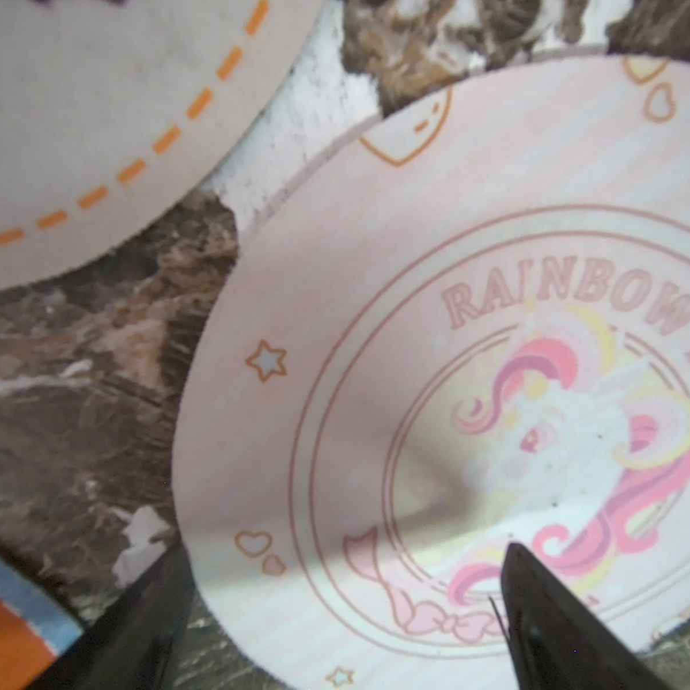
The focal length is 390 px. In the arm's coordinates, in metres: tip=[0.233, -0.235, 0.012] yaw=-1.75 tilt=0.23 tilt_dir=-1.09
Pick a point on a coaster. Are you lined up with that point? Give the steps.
Coaster: at (590, 270)
Spot straight below the gripper: (347, 552)
Offset right in the image ≈ 0.054 m
Offset up in the image ≈ 0.066 m
Image right, in the arm's axes = (cos(yaw), sin(yaw)) = (cos(-1.75), sin(-1.75)) = (-0.178, -0.984)
Image up, in the arm's axes = (-sin(yaw), cos(yaw)) = (0.984, -0.178)
Move = offset right × image right + offset up × image up = 0.054 × (-0.178, -0.984) + 0.066 × (0.984, -0.178) = (0.055, -0.065) m
New position = tip + move = (0.233, -0.235) + (0.055, -0.065) = (0.288, -0.300) m
Length of the move = √(0.055² + (-0.065)²) = 0.085 m
Lined up (within 0.02 m)? 0.085 ≥ 0.02, so no
